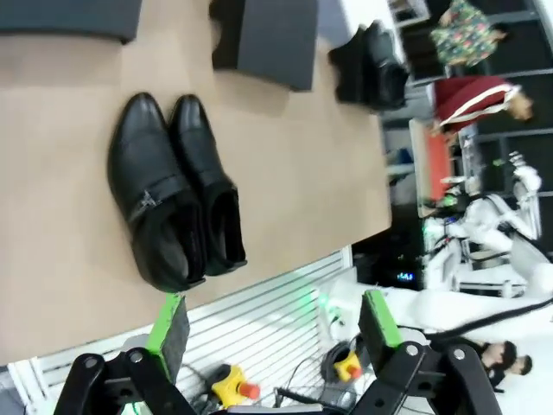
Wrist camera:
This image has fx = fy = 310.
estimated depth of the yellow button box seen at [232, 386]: 0.60 m
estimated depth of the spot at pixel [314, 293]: 0.92 m
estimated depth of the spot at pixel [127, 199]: 0.35 m
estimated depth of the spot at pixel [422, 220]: 1.78 m
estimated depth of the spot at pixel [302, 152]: 0.69 m
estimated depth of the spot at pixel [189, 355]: 0.60 m
